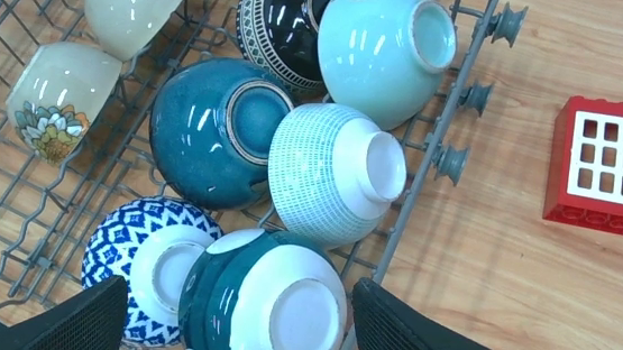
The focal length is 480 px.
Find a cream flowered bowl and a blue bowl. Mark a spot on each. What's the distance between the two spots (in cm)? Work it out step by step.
Cream flowered bowl: pixel (64, 85), depth ≈ 38.3 cm
Blue bowl: pixel (223, 102), depth ≈ 33.2 cm
Gap across the image ≈ 13.3 cm
Depth gap = 38.3 - 33.2 = 5.1 cm
Straight-line distance = √(gap across the image² + depth gap²) = √(13.3² + 5.1²) = 14.2 cm
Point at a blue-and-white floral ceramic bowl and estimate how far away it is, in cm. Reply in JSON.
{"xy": [154, 235], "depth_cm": 32.3}
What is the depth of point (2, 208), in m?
0.471
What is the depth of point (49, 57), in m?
0.389
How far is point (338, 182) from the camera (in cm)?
31.8
